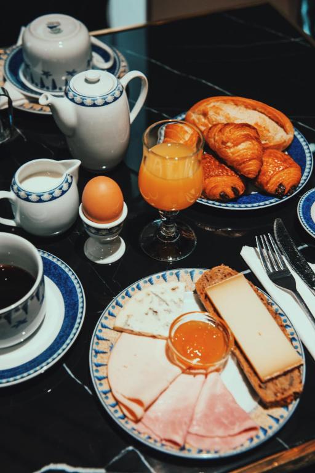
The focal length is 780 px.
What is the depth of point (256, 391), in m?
0.709
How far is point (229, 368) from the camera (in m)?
0.739
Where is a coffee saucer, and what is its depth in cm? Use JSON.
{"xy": [35, 91], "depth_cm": 101.4}
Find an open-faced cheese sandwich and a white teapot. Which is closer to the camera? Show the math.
Open-faced cheese sandwich: pixel (253, 335), depth ≈ 74.2 cm
White teapot: pixel (96, 116), depth ≈ 86.8 cm
Comparison: 74.2 < 86.8
Closer: open-faced cheese sandwich
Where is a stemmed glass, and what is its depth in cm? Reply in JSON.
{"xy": [169, 190], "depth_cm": 80.5}
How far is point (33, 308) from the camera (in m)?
0.722
